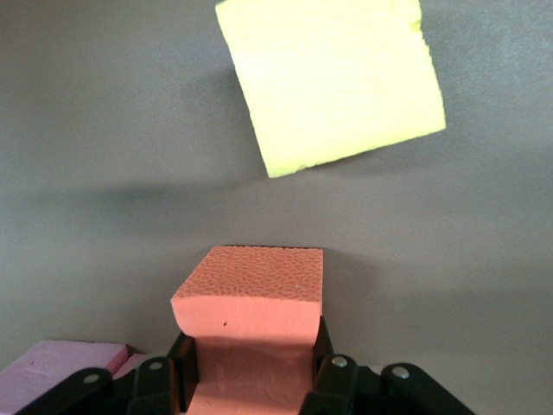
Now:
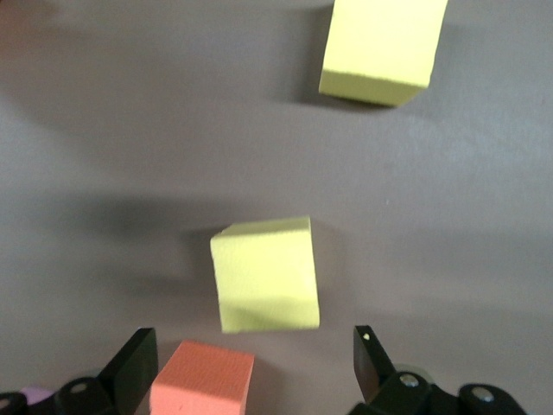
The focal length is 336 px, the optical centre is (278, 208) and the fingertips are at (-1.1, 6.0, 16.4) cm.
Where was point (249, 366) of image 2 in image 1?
[318, 260]
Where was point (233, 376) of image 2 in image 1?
[298, 273]
